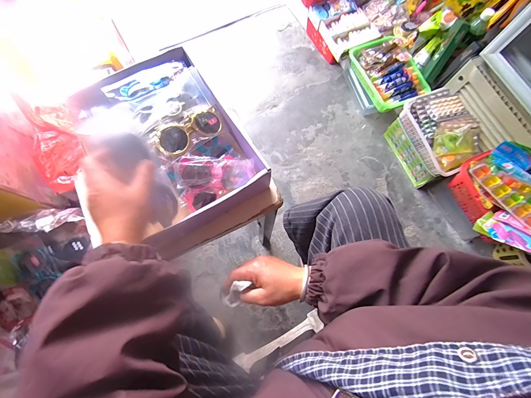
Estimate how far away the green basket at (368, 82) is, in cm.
98.2
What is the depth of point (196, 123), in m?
0.46
